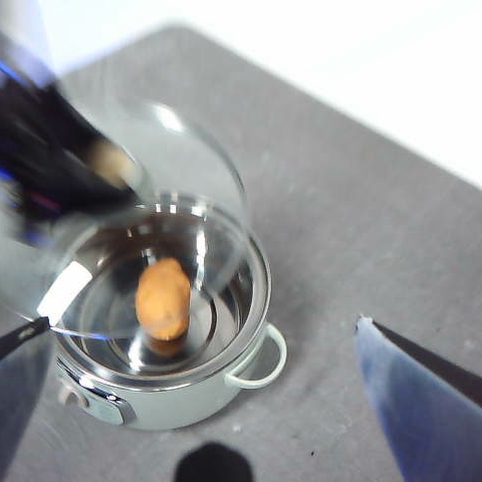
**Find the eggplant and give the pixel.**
Not found.

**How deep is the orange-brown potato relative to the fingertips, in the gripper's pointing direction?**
319 mm.

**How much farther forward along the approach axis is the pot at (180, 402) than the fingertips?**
229 mm.

